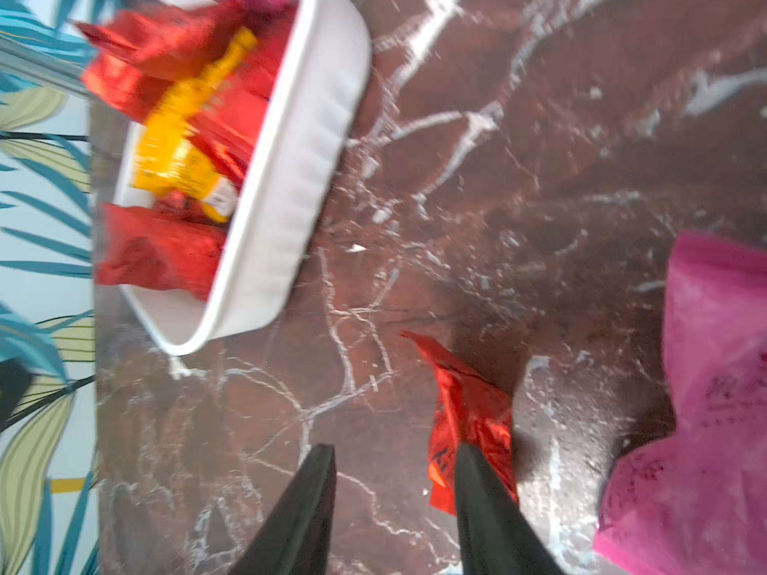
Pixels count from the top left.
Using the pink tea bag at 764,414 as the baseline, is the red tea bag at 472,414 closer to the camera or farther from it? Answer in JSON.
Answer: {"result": "farther"}
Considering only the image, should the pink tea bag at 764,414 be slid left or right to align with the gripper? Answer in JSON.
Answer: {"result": "left"}
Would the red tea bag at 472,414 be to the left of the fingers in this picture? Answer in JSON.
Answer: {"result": false}
